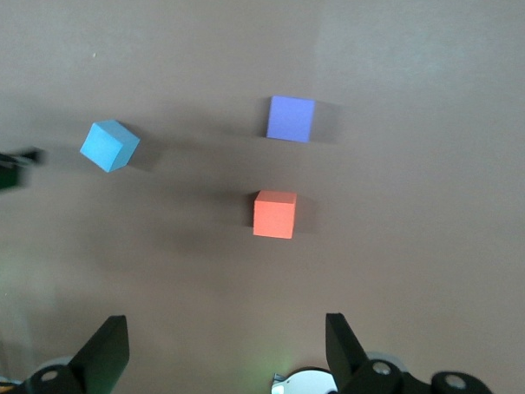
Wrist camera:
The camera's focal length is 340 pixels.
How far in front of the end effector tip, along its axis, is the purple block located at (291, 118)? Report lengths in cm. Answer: about 34.1 cm
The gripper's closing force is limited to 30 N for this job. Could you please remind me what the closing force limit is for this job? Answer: 30 N
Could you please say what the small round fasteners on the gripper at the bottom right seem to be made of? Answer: They seem to be made of metal.
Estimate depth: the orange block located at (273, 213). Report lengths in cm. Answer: about 54.0 cm
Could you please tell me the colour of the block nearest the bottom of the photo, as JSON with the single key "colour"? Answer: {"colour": "orange-red"}
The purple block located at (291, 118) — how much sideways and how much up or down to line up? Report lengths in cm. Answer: right: 7.4 cm / up: 13.6 cm
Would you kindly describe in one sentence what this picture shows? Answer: Three blocks, one light blue, one bluish-purple and one orange-red, sit on a plain greyish surface, with black gripper parts at the bottom edge.
